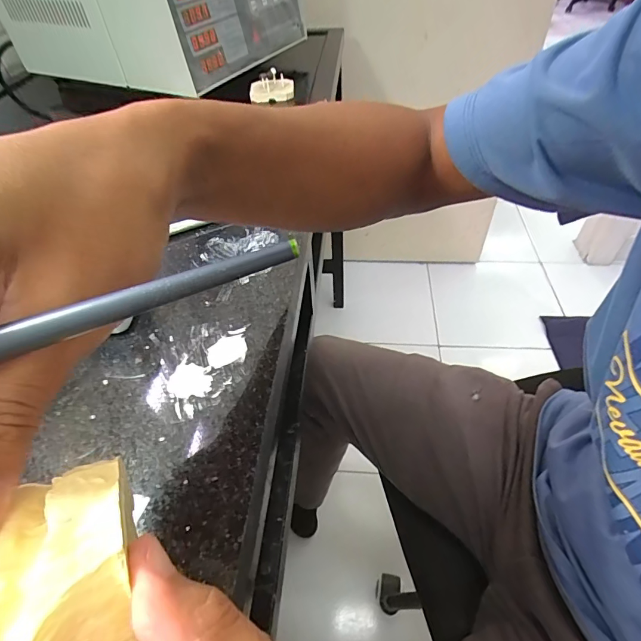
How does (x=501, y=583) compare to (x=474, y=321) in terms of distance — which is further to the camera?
(x=474, y=321)

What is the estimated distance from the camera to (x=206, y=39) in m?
0.55

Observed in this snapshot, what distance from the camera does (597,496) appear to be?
32.3cm

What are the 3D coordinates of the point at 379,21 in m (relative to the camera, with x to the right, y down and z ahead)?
(0.150, -0.755, 1.007)

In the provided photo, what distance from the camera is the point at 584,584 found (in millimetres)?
321

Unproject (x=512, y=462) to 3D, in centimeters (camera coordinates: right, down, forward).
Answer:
(21.1, 15.6, 43.7)

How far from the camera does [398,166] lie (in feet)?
0.89

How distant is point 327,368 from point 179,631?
46.0 centimetres

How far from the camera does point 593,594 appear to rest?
1.036ft

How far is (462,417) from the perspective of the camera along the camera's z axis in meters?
0.48

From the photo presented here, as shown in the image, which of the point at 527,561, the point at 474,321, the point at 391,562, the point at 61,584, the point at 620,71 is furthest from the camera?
the point at 474,321

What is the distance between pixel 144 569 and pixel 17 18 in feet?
2.57

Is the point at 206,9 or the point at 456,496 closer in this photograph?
the point at 456,496

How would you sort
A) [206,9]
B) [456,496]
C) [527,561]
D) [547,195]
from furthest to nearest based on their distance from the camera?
[206,9] > [456,496] > [527,561] > [547,195]

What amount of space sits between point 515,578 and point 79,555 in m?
0.41

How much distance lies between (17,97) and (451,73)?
1147 millimetres

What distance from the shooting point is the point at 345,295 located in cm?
131.3

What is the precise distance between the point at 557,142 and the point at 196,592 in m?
0.28

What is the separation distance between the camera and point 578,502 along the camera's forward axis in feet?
1.09

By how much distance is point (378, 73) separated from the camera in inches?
42.23

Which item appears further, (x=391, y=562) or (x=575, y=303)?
(x=575, y=303)

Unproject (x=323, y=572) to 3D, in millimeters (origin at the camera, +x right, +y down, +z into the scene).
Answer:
(7, 510, 807)

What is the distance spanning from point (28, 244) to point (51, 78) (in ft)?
2.47
